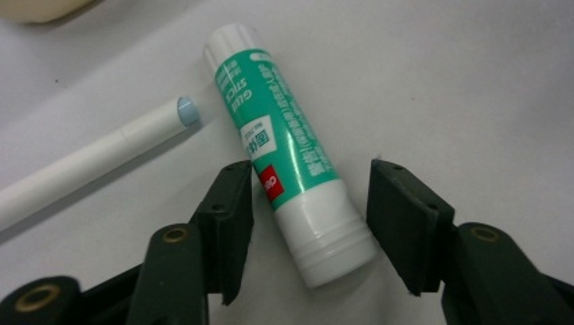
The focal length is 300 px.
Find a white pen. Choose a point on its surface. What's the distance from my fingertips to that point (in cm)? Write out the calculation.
Where the fingertips would meet: pixel (311, 182), depth ≈ 11.4 cm
White pen: pixel (29, 195), depth ≈ 10.3 cm
Ahead = object depth - fingertip depth = 10.3 - 11.4 = -1.1 cm
Right of the fingertips ≈ -10.1 cm
Down from the fingertips ≈ 0.4 cm
Distance = √(ahead² + right² + down²) = √((-1.1)² + (-10.1)² + 0.4²) = 10.2 cm
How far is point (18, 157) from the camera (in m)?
0.119
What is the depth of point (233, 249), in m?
0.069
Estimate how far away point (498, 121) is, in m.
0.127
